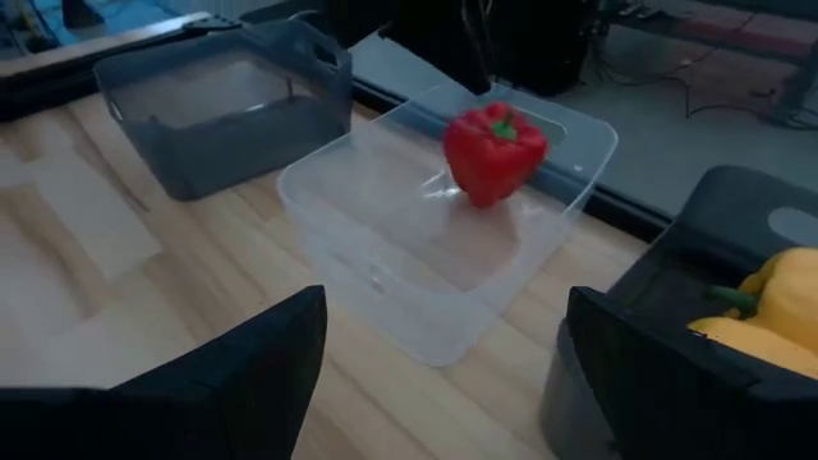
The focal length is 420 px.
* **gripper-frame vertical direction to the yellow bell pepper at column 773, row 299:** down
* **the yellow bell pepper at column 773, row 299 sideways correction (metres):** right: 0.165
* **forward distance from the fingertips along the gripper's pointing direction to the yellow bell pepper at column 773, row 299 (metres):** 0.081
